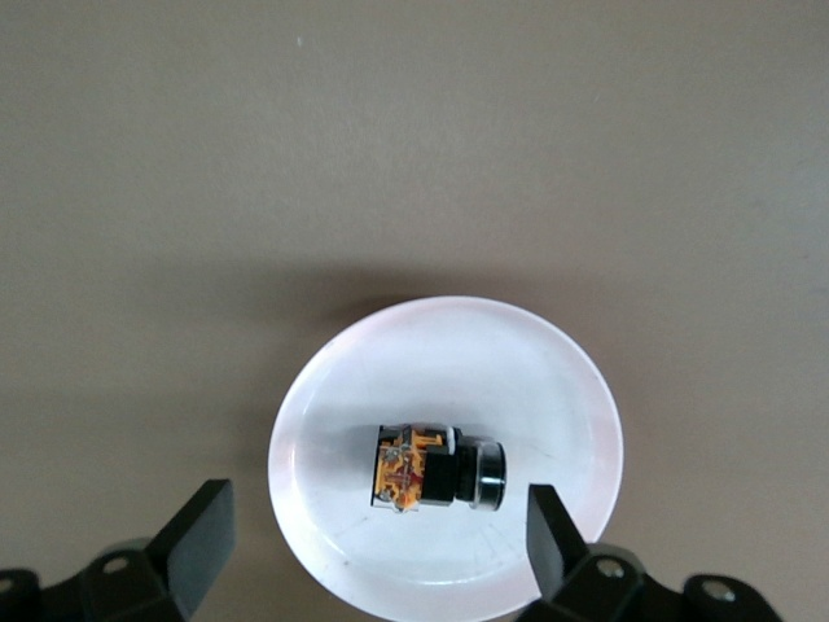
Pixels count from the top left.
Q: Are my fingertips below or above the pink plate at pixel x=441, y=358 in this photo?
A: below
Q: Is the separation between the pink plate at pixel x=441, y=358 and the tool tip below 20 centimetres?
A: yes
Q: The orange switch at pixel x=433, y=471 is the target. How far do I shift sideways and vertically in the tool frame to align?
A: right: 1.9 centimetres / down: 2.7 centimetres
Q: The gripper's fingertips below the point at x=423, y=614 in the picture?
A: no
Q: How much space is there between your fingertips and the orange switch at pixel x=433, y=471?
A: about 8.7 centimetres
